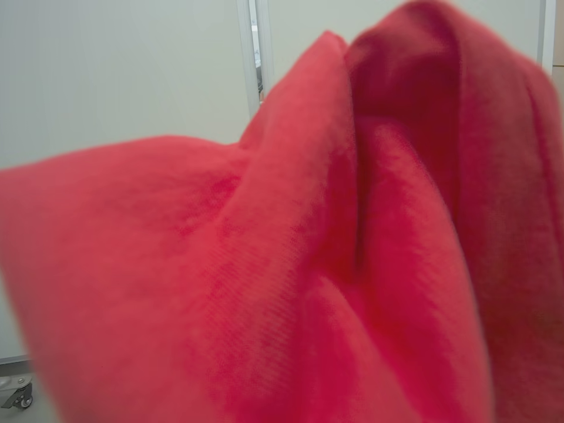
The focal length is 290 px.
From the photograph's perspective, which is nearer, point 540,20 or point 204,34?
point 204,34

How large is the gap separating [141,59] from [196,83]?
155mm

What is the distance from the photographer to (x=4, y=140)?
2.586 feet

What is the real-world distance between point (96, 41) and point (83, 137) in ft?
0.846

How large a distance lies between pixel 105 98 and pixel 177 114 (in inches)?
7.49

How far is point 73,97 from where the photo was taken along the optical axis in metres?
0.794

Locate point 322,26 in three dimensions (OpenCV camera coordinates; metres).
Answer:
(0.122, -0.550, 0.836)

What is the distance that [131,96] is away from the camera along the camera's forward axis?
819 millimetres

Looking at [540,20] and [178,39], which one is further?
[540,20]

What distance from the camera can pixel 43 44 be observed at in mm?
752

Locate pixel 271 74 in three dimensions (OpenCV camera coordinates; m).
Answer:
(-0.031, -0.413, 0.864)

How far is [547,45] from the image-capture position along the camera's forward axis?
986 millimetres

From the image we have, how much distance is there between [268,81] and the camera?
86.6 centimetres

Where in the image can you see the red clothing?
(305, 265)

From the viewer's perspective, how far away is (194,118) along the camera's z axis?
86.2 cm

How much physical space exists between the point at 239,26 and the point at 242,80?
0.147 metres

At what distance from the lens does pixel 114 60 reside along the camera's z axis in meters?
0.790
